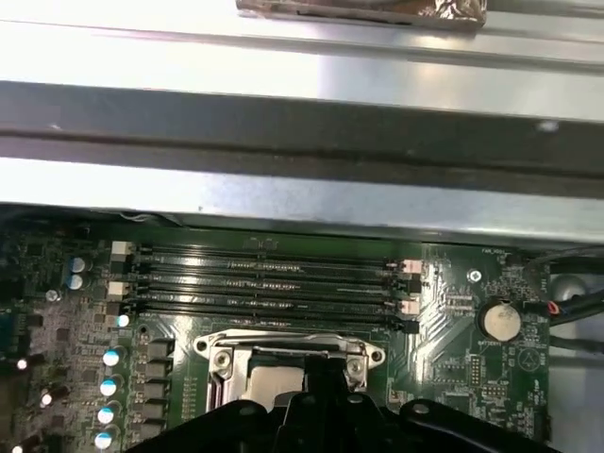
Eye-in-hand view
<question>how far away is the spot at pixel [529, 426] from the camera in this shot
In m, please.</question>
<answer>It's about 0.201 m away.</answer>
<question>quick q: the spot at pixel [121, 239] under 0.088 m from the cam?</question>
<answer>no</answer>
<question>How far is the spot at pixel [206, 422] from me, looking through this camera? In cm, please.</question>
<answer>Maybe 10.2 cm.</answer>
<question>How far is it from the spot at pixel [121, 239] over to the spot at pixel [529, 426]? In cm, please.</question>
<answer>Straight line: 24.4 cm.</answer>
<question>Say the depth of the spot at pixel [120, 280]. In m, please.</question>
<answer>Somewhere near 0.187 m.</answer>
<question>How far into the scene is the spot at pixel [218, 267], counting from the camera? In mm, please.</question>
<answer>Estimated at 202 mm.</answer>
